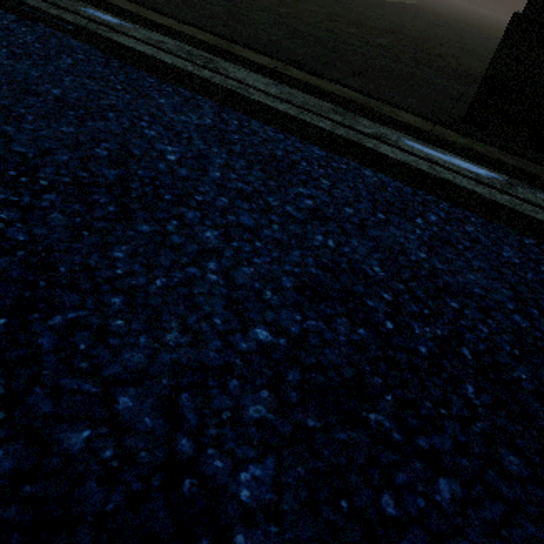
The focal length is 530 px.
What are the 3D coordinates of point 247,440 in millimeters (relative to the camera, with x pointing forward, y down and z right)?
(1117, 347, -53)

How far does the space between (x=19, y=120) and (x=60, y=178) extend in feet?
1.56

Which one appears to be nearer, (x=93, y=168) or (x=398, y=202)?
(x=93, y=168)

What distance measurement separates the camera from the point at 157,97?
2.73m

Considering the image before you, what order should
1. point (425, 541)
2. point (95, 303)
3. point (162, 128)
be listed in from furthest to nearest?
point (162, 128)
point (95, 303)
point (425, 541)

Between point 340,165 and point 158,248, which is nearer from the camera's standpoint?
point 158,248

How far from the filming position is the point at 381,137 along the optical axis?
10.8 feet

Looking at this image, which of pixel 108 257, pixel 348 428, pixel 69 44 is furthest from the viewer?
pixel 69 44

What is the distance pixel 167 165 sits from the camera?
2.09 metres

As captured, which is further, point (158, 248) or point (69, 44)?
point (69, 44)

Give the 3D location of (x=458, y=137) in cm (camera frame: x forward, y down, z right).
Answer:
(375, -96, 132)

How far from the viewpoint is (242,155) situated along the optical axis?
2.39 meters

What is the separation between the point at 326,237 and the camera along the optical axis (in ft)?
6.46

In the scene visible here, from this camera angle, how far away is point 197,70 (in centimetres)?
336

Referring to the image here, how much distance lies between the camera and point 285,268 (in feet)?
5.60

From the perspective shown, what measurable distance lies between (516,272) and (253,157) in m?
1.23

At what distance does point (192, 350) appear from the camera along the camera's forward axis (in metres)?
1.29

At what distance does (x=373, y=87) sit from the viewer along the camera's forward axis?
4228 millimetres

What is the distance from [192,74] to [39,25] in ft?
3.17

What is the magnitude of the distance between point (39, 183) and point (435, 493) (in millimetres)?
1449

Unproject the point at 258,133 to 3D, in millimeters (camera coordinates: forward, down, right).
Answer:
(2696, -709, -70)

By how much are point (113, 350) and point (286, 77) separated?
319 centimetres

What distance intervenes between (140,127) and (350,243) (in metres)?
1.08
